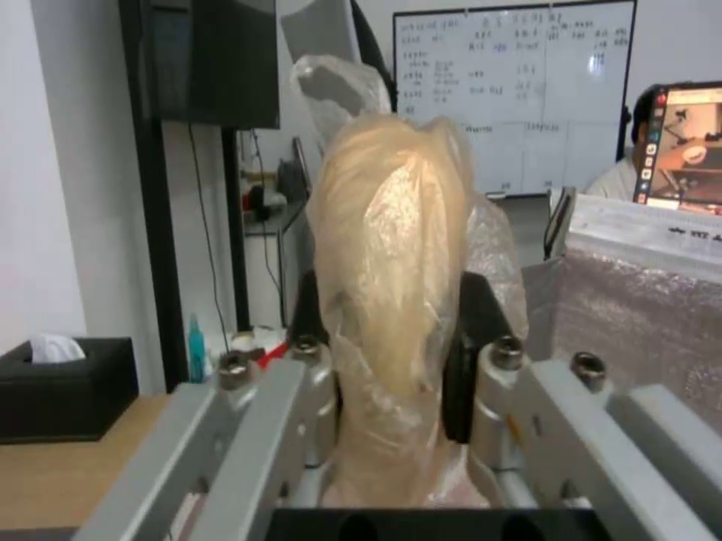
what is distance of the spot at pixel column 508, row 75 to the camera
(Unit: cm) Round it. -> 266 cm
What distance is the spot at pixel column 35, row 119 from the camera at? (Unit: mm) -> 640 mm
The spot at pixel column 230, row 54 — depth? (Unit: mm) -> 1051 mm
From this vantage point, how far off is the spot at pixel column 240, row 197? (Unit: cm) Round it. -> 141 cm
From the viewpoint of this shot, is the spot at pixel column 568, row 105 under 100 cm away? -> No
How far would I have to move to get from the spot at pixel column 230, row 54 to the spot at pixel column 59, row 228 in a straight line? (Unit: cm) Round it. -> 58 cm
